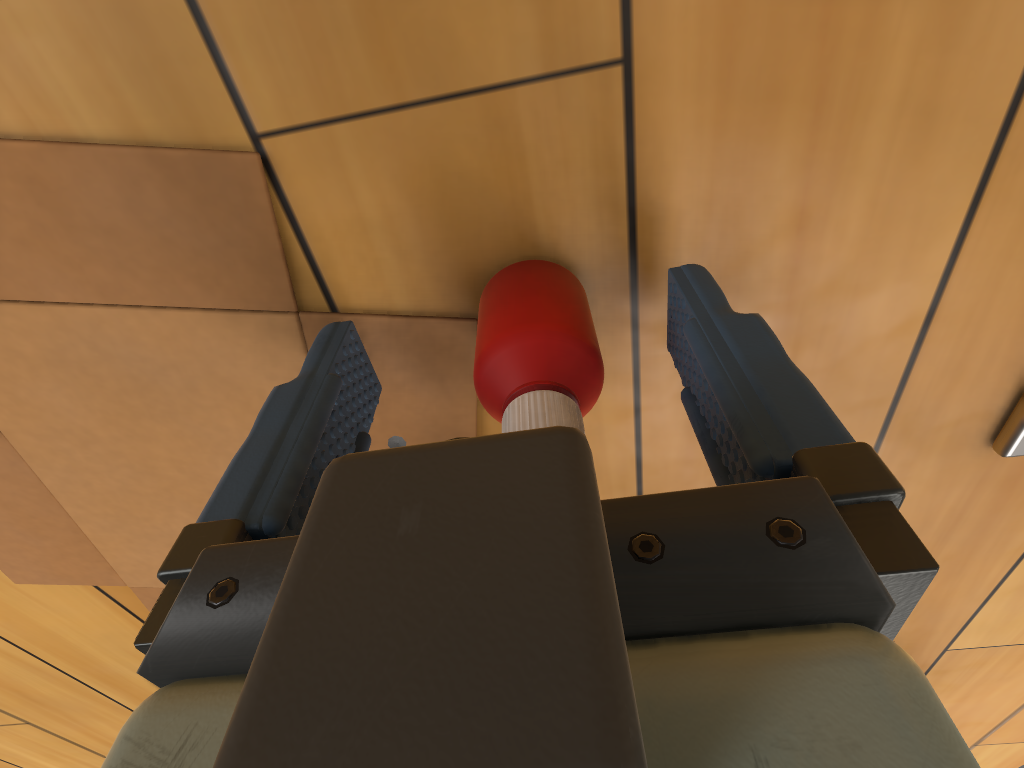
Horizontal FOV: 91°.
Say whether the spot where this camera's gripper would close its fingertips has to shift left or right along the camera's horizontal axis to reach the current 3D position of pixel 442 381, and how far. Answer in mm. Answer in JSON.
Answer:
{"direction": "left", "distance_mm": 26}

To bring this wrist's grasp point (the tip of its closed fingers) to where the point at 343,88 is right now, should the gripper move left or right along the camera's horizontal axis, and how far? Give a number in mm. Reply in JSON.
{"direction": "left", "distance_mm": 43}

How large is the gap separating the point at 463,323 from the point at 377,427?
61 millimetres

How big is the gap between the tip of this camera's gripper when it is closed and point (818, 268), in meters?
0.10

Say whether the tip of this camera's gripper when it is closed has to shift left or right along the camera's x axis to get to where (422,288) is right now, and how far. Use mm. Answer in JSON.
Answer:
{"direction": "left", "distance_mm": 30}

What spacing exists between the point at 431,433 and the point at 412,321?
0.174 ft

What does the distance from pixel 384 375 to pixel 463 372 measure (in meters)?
0.03

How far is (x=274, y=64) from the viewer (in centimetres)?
12.5

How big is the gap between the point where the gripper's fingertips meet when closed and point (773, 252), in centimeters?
8.6

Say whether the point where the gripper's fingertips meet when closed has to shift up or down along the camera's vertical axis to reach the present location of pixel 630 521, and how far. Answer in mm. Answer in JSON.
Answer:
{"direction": "down", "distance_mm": 35}

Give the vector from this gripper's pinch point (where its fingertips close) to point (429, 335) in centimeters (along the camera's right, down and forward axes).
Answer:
(-2.9, -0.1, 1.6)

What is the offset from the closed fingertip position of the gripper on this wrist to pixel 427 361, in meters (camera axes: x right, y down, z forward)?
(-0.031, 0.008, 0.023)

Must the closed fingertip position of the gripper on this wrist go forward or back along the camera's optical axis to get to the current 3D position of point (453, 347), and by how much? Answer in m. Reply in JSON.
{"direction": "forward", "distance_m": 0.019}

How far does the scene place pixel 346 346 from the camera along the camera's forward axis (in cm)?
14.5

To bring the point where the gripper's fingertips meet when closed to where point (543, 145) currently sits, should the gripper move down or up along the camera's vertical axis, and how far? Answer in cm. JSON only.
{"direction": "up", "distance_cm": 4.9}

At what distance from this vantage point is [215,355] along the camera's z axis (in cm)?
17.7

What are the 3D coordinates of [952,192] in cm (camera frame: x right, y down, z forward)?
(12.8, -5.6, 14.6)

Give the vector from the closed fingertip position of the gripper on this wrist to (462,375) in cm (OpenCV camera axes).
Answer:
(-1.8, 1.3, 2.7)

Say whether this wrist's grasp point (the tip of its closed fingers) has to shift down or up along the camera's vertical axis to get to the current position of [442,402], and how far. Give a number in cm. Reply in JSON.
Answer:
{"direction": "down", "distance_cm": 2.3}

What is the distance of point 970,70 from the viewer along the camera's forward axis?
5.00 inches
